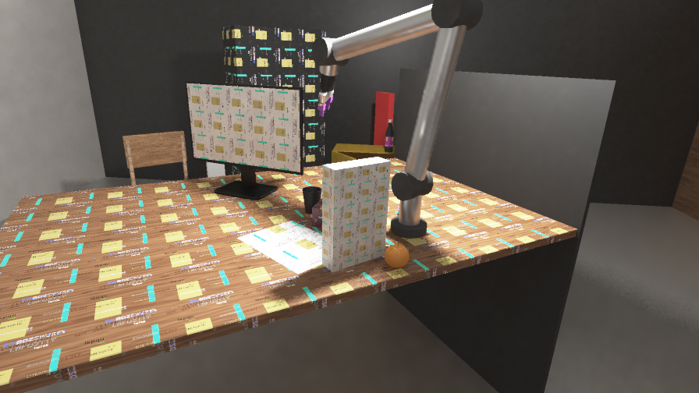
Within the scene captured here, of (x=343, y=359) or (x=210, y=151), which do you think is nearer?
(x=210, y=151)

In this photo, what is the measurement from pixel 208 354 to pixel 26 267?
1.141 metres

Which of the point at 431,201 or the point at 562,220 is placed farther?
the point at 431,201

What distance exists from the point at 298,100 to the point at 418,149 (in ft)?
1.696

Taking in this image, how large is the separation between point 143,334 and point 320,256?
48.1 cm

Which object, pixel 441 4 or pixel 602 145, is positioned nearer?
pixel 441 4

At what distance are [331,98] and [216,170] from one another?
4.805ft

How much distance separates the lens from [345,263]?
1.060m

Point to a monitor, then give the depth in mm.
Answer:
[246, 131], 1559 mm

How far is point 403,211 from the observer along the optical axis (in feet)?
4.137

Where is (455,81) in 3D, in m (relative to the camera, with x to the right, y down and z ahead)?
(0.477, -0.519, 1.790)

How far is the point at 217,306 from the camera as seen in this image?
890 mm

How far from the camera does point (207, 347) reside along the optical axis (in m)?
2.028

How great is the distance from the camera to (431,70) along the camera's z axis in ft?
3.546

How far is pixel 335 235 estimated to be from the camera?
1012 mm

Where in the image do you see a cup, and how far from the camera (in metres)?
(311,197), 1.398 metres

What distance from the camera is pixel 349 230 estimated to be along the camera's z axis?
3.400 ft

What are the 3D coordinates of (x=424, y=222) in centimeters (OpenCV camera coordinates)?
(24.5, 8.5, 129.3)

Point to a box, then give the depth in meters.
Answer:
(354,211), 1.027 meters

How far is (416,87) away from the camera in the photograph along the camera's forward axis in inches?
80.06
